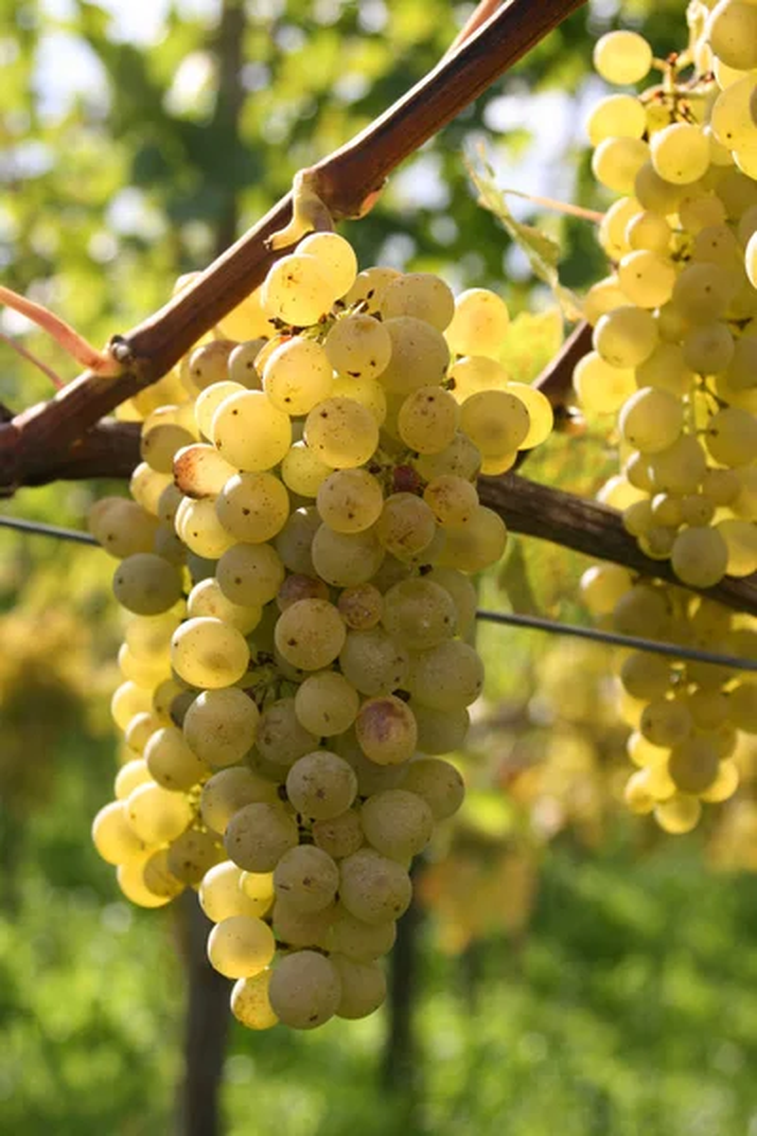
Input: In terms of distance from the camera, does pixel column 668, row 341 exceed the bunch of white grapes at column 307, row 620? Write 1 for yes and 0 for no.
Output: 1
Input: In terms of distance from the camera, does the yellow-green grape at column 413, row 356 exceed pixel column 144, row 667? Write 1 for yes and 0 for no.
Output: 0
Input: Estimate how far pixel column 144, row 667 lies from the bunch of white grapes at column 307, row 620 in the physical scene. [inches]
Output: 3.2 inches
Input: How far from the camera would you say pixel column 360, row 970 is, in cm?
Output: Maybe 41.3 centimetres.
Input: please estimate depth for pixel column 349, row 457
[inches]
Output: Approximately 15.8 inches.
